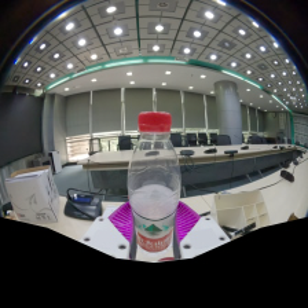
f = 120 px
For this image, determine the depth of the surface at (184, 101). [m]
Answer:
5.15
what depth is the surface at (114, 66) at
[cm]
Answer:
255
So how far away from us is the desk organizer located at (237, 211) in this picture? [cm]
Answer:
29
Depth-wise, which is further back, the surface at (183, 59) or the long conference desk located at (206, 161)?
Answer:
surface at (183, 59)
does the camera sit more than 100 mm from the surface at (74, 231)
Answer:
Yes.
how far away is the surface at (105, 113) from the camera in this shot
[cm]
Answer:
447
